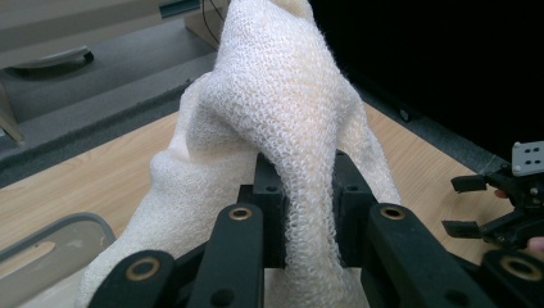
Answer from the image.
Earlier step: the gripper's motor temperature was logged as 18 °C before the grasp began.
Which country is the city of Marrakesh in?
Marrakesh is in Morocco.

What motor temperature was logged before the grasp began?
The logged motor temperature was 18 °C.

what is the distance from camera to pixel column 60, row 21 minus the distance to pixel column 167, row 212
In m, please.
0.985 m.

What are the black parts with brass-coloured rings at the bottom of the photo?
They are the linkages and jaws of a gripper.

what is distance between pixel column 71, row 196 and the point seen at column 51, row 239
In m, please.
0.071 m.

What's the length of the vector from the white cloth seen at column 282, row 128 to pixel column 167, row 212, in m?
0.068 m.

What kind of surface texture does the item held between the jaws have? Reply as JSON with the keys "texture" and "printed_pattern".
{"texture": "nubby, looped weave", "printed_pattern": false}

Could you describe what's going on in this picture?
Black gripper jaws are pinching a piece of white fabric above a light wooden surface. Another black gripper-like device is partly visible at the right edge, and a translucent plastic item sits at the lower left. Grey flooring and a large dark area fill the background.

